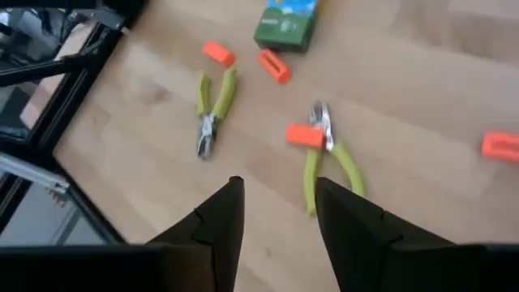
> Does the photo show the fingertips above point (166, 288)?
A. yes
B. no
A
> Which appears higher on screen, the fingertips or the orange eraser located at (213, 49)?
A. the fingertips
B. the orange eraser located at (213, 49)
B
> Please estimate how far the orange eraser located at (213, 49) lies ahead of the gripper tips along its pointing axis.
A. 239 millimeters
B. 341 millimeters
B
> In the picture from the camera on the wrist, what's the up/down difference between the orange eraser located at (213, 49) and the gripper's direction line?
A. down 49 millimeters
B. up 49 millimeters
B
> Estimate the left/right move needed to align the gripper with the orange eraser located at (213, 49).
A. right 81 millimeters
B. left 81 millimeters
B
